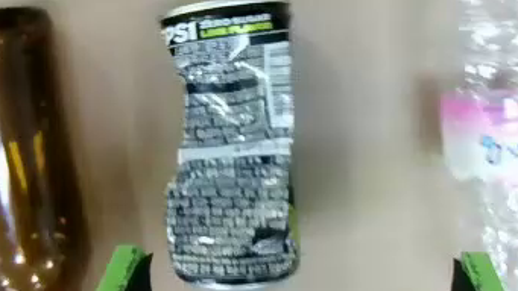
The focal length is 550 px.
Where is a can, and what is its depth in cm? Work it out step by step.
Location: (231, 235)
Endpoints: (224, 0), (234, 289)
Size in the image = √((234 - 224)² + (289 - 0)²) = 289 px
Actual size ≈ 10.6 cm
Distance from the camera = focal length · actual size / size in the image = 550 · 10.6 / 289 = 20.2 cm
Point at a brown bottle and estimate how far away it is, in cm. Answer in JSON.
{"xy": [12, 170], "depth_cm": 19.5}
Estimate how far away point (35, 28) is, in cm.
20.4
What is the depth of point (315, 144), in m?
0.240
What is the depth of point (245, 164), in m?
0.198
